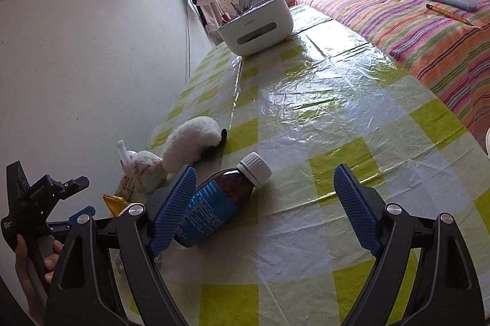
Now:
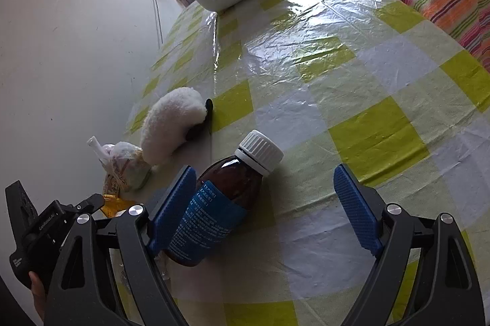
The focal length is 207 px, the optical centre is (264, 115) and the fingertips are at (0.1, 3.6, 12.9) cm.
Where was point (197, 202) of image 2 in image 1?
[201, 194]
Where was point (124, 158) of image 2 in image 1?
[145, 164]
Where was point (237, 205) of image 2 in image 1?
[231, 202]
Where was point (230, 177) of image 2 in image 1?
[229, 182]
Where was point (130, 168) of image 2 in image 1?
[148, 172]
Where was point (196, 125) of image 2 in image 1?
[211, 147]
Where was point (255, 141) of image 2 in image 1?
[253, 160]
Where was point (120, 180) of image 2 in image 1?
[137, 181]
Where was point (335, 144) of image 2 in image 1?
[312, 169]
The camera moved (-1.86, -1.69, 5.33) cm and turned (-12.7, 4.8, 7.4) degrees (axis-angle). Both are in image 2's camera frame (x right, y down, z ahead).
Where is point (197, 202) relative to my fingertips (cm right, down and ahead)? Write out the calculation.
Match in image 1: (201, 194)
Lens distortion: large, but it has little effect on this depth
Without the rotation = (201, 194) rotated by (12.7, -4.8, -7.4) degrees = (194, 154)
Shift in y = 154 - 202 = -48 px
Pixels from centre = 154 - 115 = 39 px
Depth = (focal length * move down - pixels from centre * move ahead) / shift = (207 * (-1.69) - 39 * 5.33) / (-48) = (-349.83 - 207.87) / (-48) = -557.7 / (-48) = 11.6 cm
Right of the camera ≈ -4.2 cm
Down from the camera ≈ 5.5 cm
From the fingertips = (right, down, depth) - fingertips = (-4.2, 5.5, 11.6) - (0.1, 3.6, 12.9) = (-4.3, 1.9, -1.3) cm
Between the fingers? maybe
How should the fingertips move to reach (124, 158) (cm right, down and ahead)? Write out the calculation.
Match in image 1: (145, 164)
Lens distortion: too large to triangulate
Depth ≈ 21.8 cm
Right of the camera ≈ -18.2 cm
Down from the camera ≈ 5.7 cm
From the fingertips = (right, down, depth) - fingertips = (-18.2, 5.7, 21.8) - (0.1, 3.6, 12.9) = (-18.3, 2.1, 8.9) cm
Between the fingers? no
